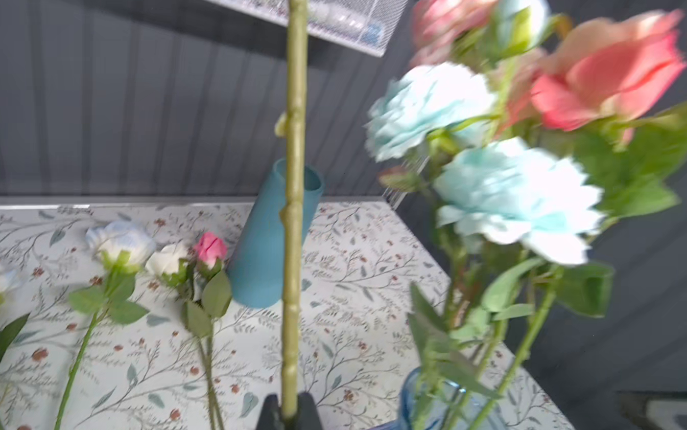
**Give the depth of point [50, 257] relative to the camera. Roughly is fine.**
41 cm

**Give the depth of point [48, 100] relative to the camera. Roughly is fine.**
42 cm

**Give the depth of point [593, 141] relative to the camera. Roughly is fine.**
24 cm

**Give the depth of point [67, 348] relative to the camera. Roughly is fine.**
35 cm

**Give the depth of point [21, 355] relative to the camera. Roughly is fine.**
33 cm

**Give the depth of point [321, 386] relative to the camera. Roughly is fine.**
49 cm

